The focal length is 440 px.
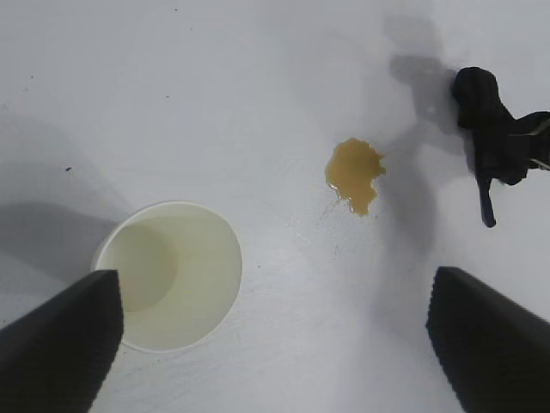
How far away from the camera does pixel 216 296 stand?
22.5 centimetres

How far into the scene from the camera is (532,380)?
81 millimetres

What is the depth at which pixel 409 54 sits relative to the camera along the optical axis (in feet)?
1.326

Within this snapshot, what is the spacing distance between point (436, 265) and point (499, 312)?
0.318 m

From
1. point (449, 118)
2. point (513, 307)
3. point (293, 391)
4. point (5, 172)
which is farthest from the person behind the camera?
point (449, 118)

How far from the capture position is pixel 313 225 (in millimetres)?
334

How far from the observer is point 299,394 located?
12.29 inches

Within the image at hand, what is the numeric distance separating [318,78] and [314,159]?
6.6cm

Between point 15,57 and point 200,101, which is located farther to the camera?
point 200,101

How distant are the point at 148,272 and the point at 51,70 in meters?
0.127

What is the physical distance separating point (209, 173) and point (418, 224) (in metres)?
0.198

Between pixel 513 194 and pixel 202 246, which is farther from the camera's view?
pixel 513 194

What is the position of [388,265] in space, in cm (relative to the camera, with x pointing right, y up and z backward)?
(9.0, -5.8, -36.9)

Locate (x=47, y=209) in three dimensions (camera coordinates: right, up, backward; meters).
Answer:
(-0.126, -0.008, -0.242)

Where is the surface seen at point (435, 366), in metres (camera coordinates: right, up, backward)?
(0.133, -0.147, -0.384)

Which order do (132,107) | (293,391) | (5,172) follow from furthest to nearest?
(293,391) > (132,107) > (5,172)

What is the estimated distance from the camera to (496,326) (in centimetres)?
9.3

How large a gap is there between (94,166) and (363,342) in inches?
9.24

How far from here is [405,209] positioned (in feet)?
1.259

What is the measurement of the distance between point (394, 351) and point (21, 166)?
0.298 m

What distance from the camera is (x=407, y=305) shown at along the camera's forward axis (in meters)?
0.374

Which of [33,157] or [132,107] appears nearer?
[33,157]

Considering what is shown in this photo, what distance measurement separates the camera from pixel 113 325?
4.58 inches
